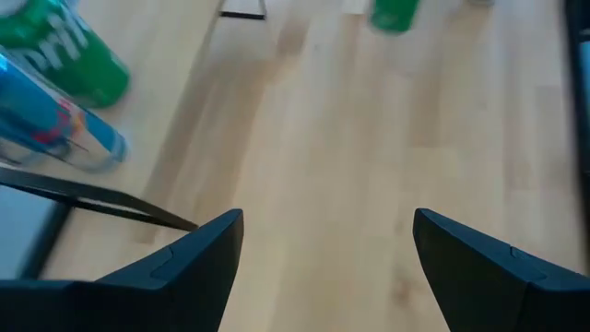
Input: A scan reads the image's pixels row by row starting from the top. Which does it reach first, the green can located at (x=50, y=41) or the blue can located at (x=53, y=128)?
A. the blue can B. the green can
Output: B
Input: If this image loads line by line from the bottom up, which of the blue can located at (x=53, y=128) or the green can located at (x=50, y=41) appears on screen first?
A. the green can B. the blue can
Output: B
